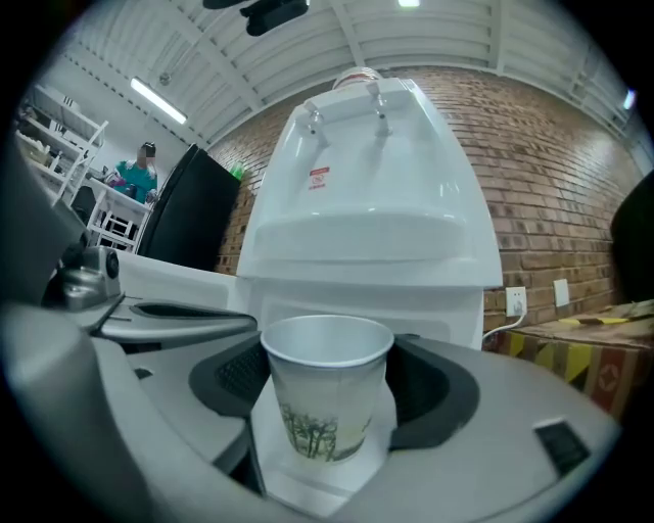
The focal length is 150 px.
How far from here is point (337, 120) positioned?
25.2cm

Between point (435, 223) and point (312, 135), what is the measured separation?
29.8 centimetres

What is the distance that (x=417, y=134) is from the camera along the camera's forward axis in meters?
0.172

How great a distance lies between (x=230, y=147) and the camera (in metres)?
1.343

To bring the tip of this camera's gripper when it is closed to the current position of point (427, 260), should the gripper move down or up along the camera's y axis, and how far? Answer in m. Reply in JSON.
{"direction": "up", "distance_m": 0.050}

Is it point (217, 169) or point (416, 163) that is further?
point (217, 169)

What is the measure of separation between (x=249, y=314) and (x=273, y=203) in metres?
0.164

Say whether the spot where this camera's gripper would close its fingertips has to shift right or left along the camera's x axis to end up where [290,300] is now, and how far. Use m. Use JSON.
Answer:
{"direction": "left", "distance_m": 0.041}

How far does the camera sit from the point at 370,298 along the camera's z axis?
160mm

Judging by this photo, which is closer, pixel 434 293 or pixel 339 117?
pixel 434 293

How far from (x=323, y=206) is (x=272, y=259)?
0.325 feet

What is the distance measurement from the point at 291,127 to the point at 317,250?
298 mm

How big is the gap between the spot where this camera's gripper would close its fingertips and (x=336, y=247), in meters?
0.068

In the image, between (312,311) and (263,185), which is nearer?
(312,311)

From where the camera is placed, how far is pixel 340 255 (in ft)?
0.435

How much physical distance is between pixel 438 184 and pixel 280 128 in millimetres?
1378

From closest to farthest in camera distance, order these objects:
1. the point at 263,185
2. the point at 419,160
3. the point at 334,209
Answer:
1. the point at 334,209
2. the point at 419,160
3. the point at 263,185

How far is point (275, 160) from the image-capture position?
0.235 metres

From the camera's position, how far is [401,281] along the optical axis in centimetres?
11.6

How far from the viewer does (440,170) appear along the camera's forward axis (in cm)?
14.4

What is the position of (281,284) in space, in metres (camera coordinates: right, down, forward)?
(-0.062, 0.036, 0.201)

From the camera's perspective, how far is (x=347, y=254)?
130 mm

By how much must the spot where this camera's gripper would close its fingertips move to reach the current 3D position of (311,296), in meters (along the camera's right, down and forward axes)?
(-0.013, -0.005, 0.079)

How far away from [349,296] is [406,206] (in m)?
0.109

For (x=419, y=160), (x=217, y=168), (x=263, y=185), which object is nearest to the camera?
(x=419, y=160)

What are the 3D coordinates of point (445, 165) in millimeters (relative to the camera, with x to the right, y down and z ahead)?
(138, -108, 139)

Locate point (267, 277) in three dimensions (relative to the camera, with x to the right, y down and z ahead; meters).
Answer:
(-0.068, 0.022, 0.167)
